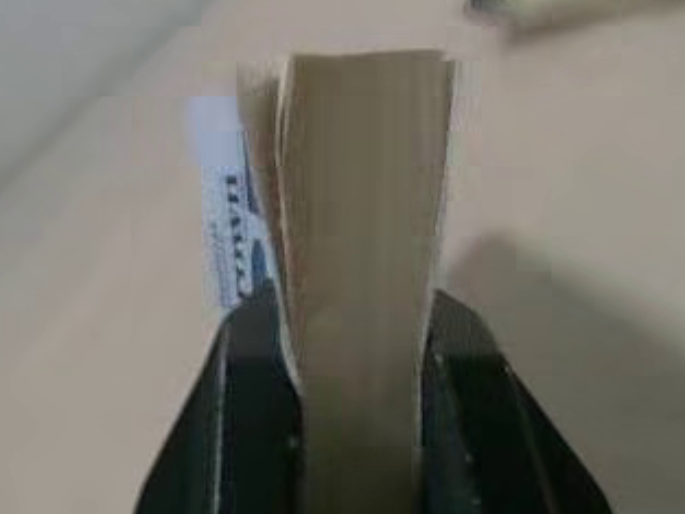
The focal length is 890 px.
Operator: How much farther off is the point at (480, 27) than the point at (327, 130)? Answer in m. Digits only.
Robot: 0.375
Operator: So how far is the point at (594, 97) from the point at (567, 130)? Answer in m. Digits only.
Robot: 0.016
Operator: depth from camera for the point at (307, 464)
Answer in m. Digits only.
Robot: 0.076
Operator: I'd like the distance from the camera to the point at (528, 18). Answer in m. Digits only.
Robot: 0.392
